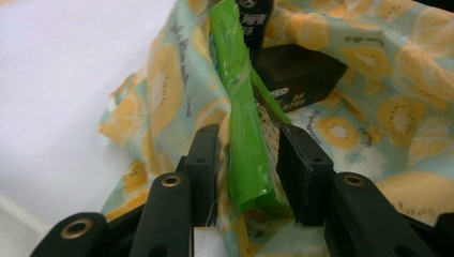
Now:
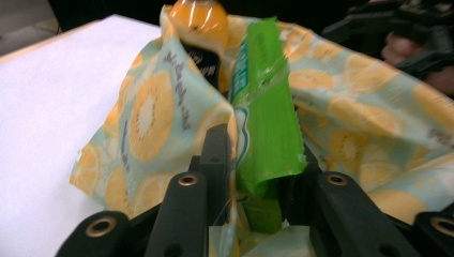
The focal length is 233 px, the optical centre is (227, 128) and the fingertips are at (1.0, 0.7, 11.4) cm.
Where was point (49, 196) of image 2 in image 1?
[78, 135]
